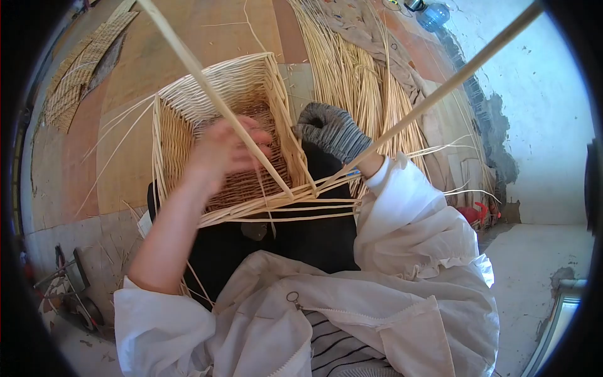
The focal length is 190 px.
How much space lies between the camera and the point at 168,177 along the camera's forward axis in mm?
270

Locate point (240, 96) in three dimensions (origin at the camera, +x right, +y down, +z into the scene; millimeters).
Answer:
(-154, -210, 395)

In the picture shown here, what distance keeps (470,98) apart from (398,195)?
7.135ft

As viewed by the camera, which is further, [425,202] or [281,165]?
[281,165]

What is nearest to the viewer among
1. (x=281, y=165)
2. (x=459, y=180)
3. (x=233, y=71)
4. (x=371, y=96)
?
(x=233, y=71)

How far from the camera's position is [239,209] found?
259 millimetres

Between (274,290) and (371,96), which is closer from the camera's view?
(274,290)

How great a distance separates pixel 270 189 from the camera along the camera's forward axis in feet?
1.439

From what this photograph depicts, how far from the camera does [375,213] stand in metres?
0.275

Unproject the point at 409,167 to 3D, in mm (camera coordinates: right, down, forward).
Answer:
(151, -28, 252)

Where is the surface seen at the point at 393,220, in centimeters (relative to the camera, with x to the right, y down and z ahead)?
(13.5, 5.2, 27.3)

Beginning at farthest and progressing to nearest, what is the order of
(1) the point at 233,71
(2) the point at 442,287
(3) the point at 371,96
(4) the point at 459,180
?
(4) the point at 459,180, (3) the point at 371,96, (1) the point at 233,71, (2) the point at 442,287

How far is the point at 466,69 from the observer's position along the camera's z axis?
1238 mm

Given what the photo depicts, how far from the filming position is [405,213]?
26.4 centimetres

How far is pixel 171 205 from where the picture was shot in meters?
0.176

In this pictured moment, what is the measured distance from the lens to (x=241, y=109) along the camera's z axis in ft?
1.493

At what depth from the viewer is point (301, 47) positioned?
3.026 feet

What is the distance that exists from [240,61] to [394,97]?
3.004 ft

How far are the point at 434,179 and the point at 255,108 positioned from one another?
1058mm

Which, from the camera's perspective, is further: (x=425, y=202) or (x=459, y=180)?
(x=459, y=180)

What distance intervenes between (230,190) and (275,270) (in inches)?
8.25

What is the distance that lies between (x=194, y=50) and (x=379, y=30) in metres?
1.246

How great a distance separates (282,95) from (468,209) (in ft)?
4.566
